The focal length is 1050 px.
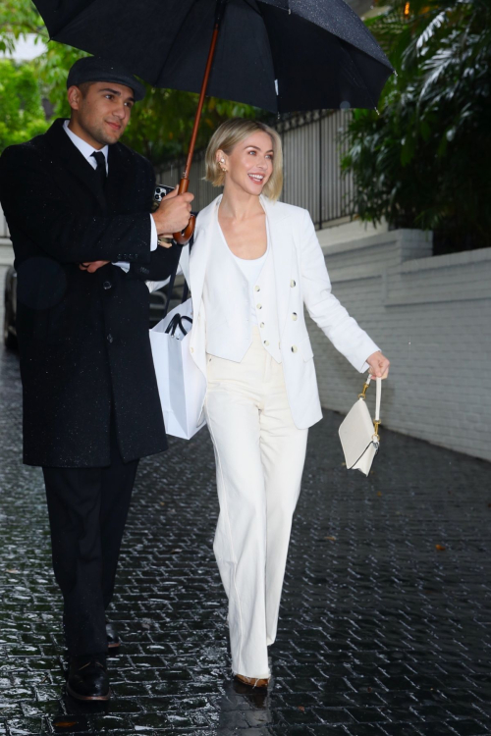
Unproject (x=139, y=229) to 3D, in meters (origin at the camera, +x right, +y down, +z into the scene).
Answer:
(-0.39, -0.51, 3.88)

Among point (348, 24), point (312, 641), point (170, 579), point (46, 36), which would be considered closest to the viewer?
point (348, 24)

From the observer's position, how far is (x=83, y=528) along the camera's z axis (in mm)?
4117

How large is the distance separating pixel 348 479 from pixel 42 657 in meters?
5.53

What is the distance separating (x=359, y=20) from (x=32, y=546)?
3.83 metres

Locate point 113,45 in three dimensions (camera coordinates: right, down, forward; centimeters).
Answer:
(-57, -138, 451)

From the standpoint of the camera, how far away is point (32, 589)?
5.52 metres

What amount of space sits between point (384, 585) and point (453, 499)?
117 inches

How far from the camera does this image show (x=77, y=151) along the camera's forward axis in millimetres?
4184

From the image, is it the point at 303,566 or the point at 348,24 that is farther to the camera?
the point at 303,566

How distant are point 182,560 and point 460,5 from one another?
22.9 ft

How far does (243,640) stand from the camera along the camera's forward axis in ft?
13.6

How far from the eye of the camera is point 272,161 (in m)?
4.42

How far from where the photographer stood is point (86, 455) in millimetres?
4059

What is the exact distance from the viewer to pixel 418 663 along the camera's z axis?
4.52 meters

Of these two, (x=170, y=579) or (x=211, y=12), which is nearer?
(x=211, y=12)

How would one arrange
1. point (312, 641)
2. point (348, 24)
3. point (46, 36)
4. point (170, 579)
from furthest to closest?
point (46, 36), point (170, 579), point (312, 641), point (348, 24)

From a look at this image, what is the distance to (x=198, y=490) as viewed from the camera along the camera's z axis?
8.88 m

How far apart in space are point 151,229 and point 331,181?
41.4 feet

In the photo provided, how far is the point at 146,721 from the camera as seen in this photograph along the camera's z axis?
12.3ft

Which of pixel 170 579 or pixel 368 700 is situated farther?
pixel 170 579

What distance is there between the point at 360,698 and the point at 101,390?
1.57 metres

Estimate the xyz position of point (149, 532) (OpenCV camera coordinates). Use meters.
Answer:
(-0.65, 1.11, 7.12)
